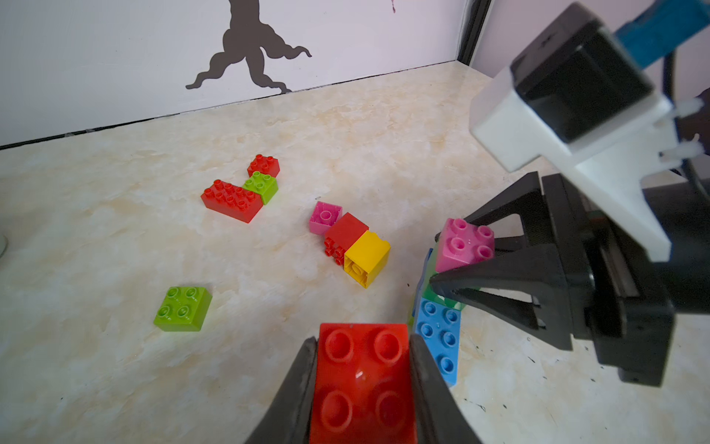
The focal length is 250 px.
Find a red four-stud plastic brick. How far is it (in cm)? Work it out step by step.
Pixel: (348, 228)
Edges: (328, 256), (356, 218)
Size in pixels = √((356 − 328)² + (256 − 218)²) = 47 px
Physical size ≈ 5.0 cm
Depth = focal length × physical size ÷ size in pixels = 250 × 5.0 ÷ 47 = 26.6 cm
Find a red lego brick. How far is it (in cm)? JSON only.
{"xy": [363, 401], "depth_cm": 7.3}
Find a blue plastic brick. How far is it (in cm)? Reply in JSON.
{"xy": [437, 319], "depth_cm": 18.5}
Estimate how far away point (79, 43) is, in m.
0.366
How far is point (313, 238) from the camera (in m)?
0.296
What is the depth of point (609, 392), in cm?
21.5
